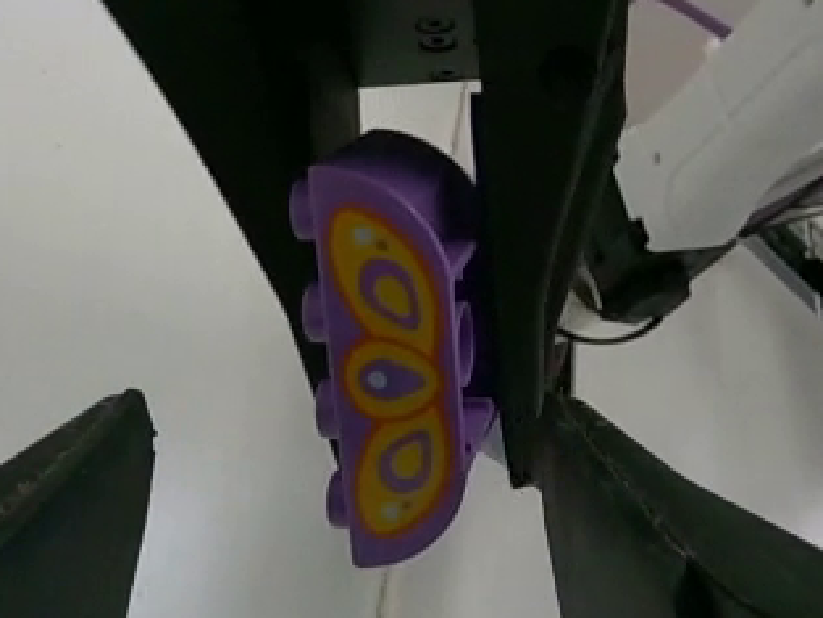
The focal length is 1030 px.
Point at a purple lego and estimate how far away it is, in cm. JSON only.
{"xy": [385, 211], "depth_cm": 14.4}
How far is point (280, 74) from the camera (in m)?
0.154
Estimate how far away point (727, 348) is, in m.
0.884
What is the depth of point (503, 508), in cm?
58.8
